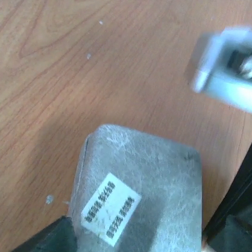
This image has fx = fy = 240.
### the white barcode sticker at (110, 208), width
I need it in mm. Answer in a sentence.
The real-world width of the white barcode sticker at (110, 208) is close to 20mm.

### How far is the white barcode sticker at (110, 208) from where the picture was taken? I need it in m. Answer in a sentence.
In camera coordinates, the white barcode sticker at (110, 208) has a depth of 0.106m.

